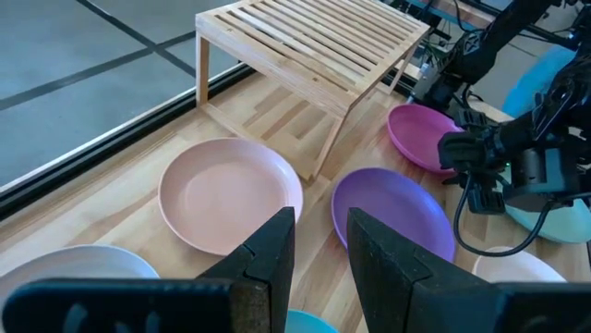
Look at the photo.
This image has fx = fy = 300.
Distance from the claw tips to the purple plate located at (x=374, y=190) is estimated at 417mm.
Taken left-right from the claw, the pink plate located at (x=231, y=181) is located 112mm left.
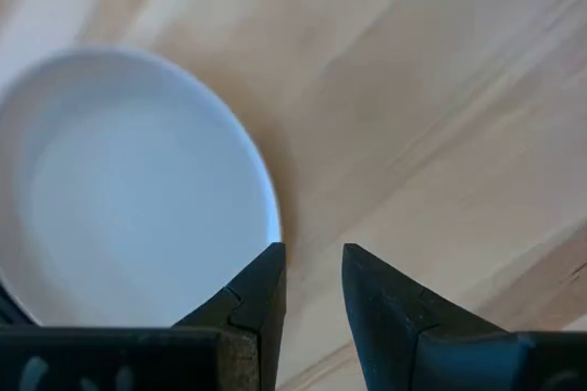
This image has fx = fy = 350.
Distance from the claw tips to the plate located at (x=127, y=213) is estimated at 151mm.
